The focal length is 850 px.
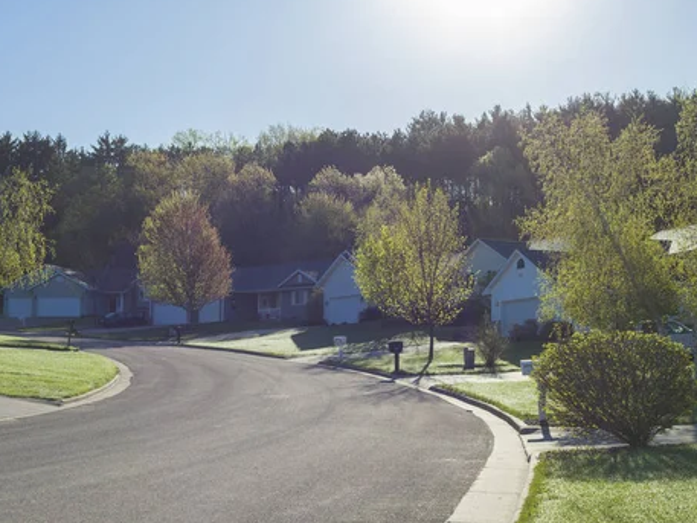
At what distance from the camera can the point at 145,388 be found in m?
26.3

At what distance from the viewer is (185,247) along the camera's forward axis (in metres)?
64.4

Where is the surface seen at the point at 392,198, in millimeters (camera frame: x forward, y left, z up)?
(73956, -3843, 5437)

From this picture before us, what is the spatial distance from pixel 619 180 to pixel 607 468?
1590 cm

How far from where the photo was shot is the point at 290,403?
2206 cm

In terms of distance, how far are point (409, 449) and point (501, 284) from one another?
112ft

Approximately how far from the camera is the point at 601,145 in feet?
88.5

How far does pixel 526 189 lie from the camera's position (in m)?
72.1

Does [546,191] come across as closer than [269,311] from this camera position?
Yes

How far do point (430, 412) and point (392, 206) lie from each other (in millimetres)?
46258

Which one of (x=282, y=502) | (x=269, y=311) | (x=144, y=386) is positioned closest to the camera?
(x=282, y=502)

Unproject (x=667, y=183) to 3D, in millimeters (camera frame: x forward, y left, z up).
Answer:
(24748, -9241, 2254)

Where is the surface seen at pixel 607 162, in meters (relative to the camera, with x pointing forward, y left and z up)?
(26.63, -8.09, 3.09)

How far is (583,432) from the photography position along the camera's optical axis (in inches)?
561

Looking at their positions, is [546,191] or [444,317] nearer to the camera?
[546,191]

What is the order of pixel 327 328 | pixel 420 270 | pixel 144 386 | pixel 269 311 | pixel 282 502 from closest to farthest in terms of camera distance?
pixel 282 502 → pixel 144 386 → pixel 420 270 → pixel 327 328 → pixel 269 311

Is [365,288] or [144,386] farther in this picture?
[365,288]

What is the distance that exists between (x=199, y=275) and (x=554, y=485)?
5586 centimetres

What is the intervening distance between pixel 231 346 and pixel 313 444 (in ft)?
112

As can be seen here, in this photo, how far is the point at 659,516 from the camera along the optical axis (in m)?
8.45

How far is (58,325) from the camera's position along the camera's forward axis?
73.2 meters

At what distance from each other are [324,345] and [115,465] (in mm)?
35386

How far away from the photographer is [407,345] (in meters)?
46.1
